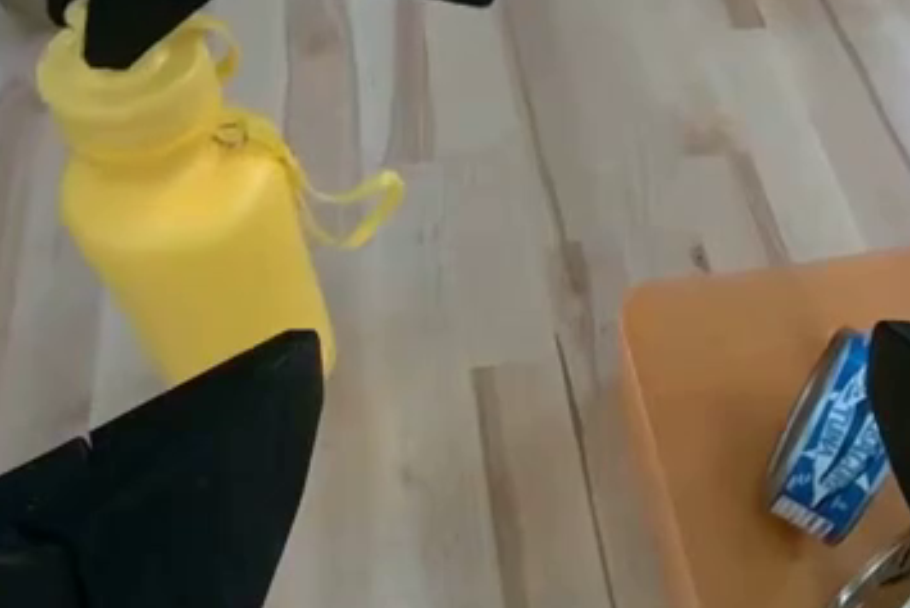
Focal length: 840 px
(1) Looking at the image, is the orange tray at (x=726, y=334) situated on the gripper's left or right?
Solution: Right
(2) How far sideways must you move the gripper to be aligned with the bottle?
Solution: Left 11.6 centimetres
(3) remaining gripper advance to the bottle?
Solution: 14.6 centimetres
(4) For this image, determine the depth of the orange tray.
Solution: 39.8 centimetres
